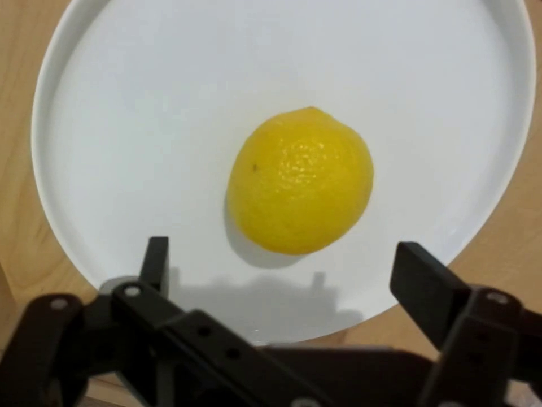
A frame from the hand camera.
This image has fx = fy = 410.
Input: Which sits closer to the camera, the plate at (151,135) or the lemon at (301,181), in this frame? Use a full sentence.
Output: When the plate at (151,135) and the lemon at (301,181) are compared by distance to the camera, the closer is the lemon.
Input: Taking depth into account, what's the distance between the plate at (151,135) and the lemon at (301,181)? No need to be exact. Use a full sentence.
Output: The estimated distance from the lemon at (301,181) to the plate at (151,135) is 0.08 meters.
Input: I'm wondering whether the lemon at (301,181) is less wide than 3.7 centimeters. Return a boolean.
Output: False
